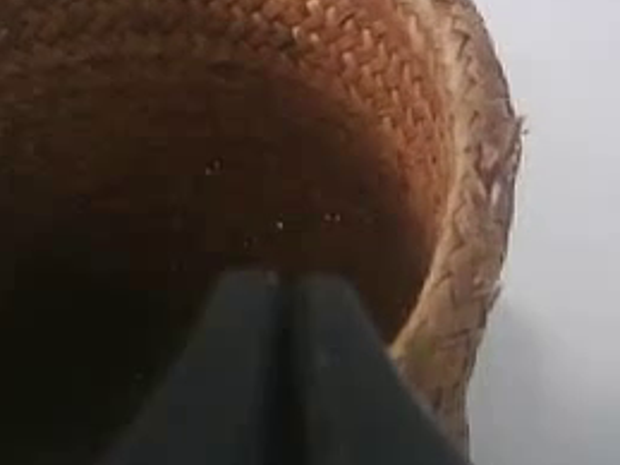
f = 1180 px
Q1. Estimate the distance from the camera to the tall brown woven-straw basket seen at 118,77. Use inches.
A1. About 15.7 inches

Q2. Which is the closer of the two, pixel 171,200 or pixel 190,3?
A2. Pixel 190,3

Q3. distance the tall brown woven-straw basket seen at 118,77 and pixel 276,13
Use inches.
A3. About 2.8 inches

